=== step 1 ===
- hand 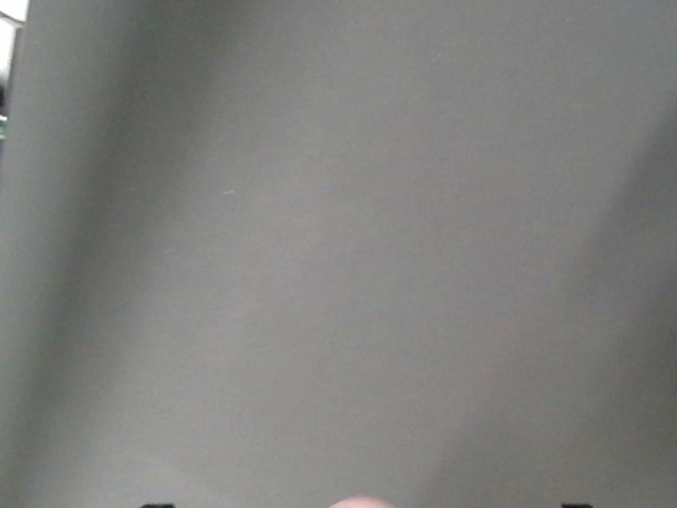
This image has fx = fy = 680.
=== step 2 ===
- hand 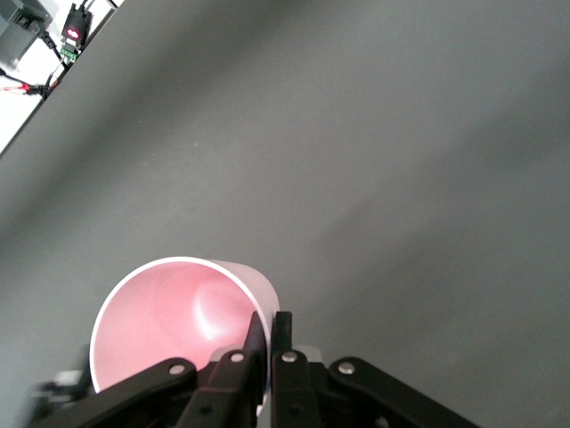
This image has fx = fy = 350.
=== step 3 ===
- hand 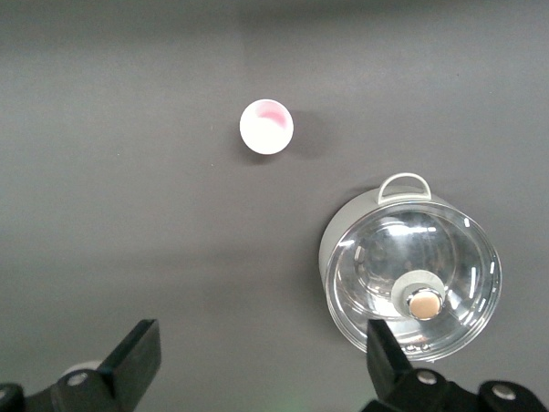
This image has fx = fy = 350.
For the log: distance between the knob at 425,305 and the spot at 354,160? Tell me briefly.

Best guess: 25.6 centimetres.

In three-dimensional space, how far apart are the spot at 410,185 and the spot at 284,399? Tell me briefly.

47.0 centimetres or so.

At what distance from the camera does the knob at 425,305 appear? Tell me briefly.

The camera is 43.0 centimetres from the knob at 425,305.

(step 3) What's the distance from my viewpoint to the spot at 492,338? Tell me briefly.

That's 62.6 centimetres.

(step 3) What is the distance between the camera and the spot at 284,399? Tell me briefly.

It's about 67.9 centimetres away.

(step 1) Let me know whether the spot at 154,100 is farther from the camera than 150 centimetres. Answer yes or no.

no

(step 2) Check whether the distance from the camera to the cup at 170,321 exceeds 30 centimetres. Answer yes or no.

no

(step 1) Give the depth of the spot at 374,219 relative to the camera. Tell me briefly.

Its depth is about 65.5 centimetres.

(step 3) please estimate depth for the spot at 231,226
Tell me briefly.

About 61.9 centimetres from the camera.

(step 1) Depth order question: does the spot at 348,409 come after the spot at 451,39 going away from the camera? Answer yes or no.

yes

